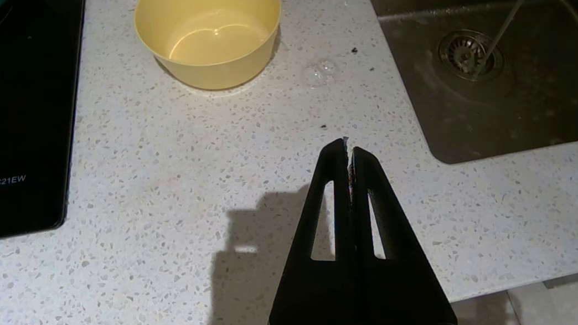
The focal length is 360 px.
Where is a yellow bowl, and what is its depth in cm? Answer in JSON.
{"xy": [207, 12], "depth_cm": 36.4}
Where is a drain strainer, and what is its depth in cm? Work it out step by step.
Pixel: (465, 44)
Opposite edges: (441, 40), (501, 70)
Apparent size = sqrt((501 - 441)^2 + (70 - 40)^2) = 67 px
True size ≈ 11.7 cm
Depth = focal length * true size / apparent size = 360 * 11.7 / 67 = 62.9 cm
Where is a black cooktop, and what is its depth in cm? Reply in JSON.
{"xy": [17, 46], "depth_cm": 33.3}
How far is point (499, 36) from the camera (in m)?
0.657
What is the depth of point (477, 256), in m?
0.269
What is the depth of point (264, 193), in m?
0.281
